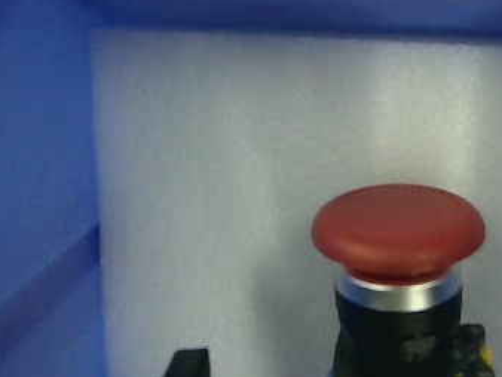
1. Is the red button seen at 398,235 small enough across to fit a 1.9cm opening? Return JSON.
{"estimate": false}
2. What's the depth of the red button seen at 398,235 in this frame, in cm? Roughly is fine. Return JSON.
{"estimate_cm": 15}
